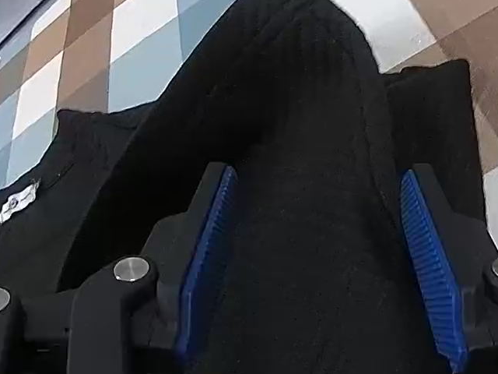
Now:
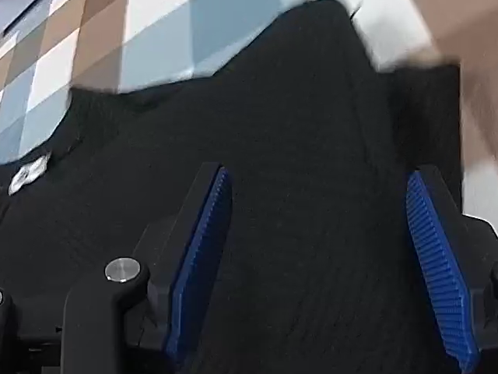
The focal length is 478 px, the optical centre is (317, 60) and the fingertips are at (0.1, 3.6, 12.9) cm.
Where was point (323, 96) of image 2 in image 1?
[329, 103]
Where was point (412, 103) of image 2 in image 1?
[423, 105]
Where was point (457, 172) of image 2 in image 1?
[477, 173]
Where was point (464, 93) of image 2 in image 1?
[475, 92]
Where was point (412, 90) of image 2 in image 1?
[424, 92]
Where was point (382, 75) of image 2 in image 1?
[388, 77]
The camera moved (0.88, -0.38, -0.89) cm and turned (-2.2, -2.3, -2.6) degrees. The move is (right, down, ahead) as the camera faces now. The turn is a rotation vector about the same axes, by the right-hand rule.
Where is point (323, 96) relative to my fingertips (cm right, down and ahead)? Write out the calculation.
Same point in image 1: (329, 103)
Lens distortion: small
Corrected for the turn = (329, 103) rotated by (2.2, 2.3, 2.6) degrees = (347, 86)
Shift in x = 347 − 323 = 24 px
Pixels from centre = 347 − 317 = 30 px
Depth = (focal length × move right − pixels from centre × move ahead) ÷ shift = (478 × 0.88 − 30 × (-0.89)) ÷ 24 = (420.64 − (-26.7)) ÷ 24 = 447.34 ÷ 24 = 18.6 cm
Right of the camera = (x − centre x) × depth ÷ focal length = (323 − 317) × 18.6 ÷ 478 = 0.2 cm
Down from the camera = (y − centre y) × depth ÷ focal length = (96 − 60) × 18.6 ÷ 478 = 1.4 cm
Offset = (right, down, depth) − fingertips = (0.2, 1.4, 18.6) − (0.1, 3.6, 12.9) = (0.1, -2.2, 5.7) cm
Between the fingers? no
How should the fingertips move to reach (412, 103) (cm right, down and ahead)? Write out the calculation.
Same point in image 1: (423, 105)
Lens distortion: small
Corrected for the turn = (423, 105) rotated by (2.2, 2.3, 2.6) degrees = (441, 92)
Shift in x = 441 − 412 = 29 px
Pixels from centre = 441 − 317 = 124 px
Depth = (focal length × move right − pixels from centre × move ahead) ÷ shift = (478 × 0.88 − 124 × (-0.89)) ÷ 29 = (420.64 − (-110.36)) ÷ 29 = 531 ÷ 29 = 18.3 cm
Right of the camera = (x − centre x) × depth ÷ focal length = (412 − 317) × 18.3 ÷ 478 = 3.6 cm
Down from the camera = (y − centre y) × depth ÷ focal length = (103 − 60) × 18.3 ÷ 478 = 1.6 cm
Offset = (right, down, depth) − fingertips = (3.6, 1.6, 18.3) − (0.1, 3.6, 12.9) = (3.5, -2.0, 5.4) cm
Between the fingers? no
